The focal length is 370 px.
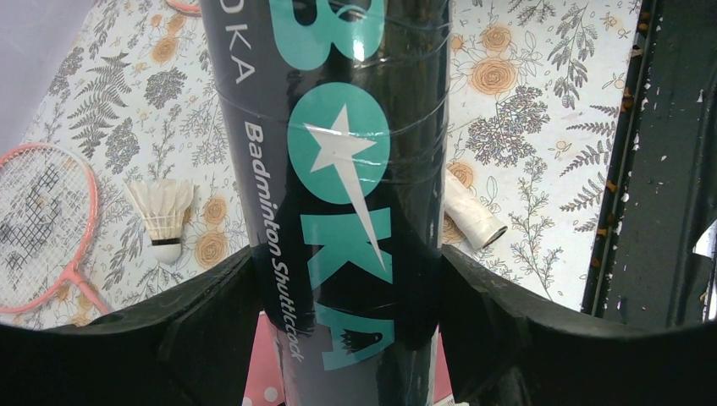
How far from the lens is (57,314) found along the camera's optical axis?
0.40m

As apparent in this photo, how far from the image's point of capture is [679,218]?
0.27m

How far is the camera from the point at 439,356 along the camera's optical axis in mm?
267

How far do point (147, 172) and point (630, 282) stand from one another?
48.7cm

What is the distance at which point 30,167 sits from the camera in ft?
1.59

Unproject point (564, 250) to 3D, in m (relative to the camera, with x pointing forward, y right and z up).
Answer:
(0.286, 0.163, -0.038)

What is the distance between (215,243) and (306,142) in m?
0.33

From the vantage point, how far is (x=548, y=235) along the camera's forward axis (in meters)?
0.29

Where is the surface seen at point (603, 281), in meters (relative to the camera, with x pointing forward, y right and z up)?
(0.273, 0.187, -0.060)

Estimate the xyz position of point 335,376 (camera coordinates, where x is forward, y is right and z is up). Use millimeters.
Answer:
(113, -7, -54)

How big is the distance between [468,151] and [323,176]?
269 mm

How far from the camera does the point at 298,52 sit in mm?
75

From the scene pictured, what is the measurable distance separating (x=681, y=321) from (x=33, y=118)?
760 mm

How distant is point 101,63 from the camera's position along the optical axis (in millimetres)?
504

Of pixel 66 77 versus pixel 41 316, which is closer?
pixel 41 316

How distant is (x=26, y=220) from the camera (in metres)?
0.46

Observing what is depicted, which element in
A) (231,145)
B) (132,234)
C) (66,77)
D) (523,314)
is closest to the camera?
(523,314)

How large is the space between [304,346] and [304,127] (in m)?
0.07

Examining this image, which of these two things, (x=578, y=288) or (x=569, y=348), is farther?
(x=578, y=288)

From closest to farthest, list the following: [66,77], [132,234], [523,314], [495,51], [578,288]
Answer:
[523,314], [578,288], [495,51], [132,234], [66,77]

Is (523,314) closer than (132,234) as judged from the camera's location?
Yes

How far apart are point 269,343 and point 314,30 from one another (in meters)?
0.30

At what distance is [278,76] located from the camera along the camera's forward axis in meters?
0.08
